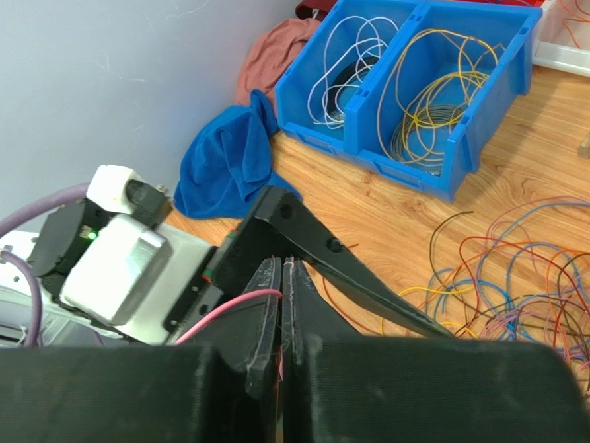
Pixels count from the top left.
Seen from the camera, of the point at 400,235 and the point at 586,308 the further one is the point at 400,235.
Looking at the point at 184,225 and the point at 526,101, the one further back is the point at 184,225.
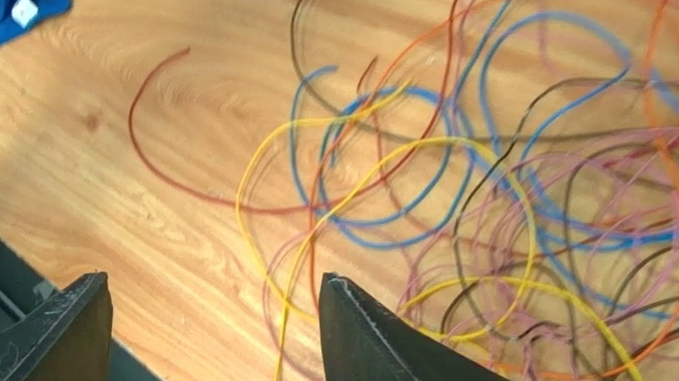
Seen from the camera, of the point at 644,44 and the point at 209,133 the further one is the point at 209,133.
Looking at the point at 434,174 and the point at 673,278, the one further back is the point at 434,174.
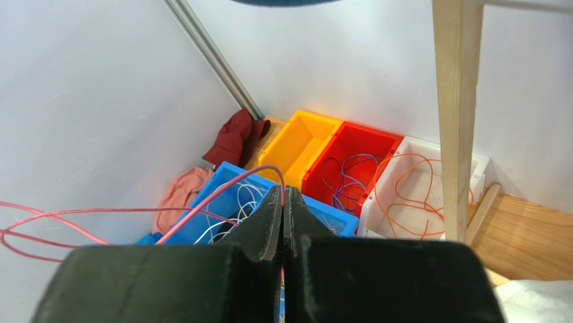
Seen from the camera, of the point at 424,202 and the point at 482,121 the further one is the point at 424,202.
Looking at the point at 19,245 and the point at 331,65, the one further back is the point at 19,245.
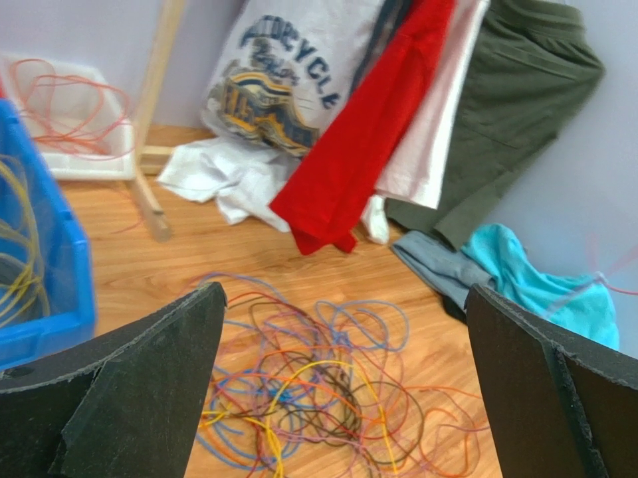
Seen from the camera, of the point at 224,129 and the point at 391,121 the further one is the point at 224,129.
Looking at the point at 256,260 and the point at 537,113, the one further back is the point at 537,113.
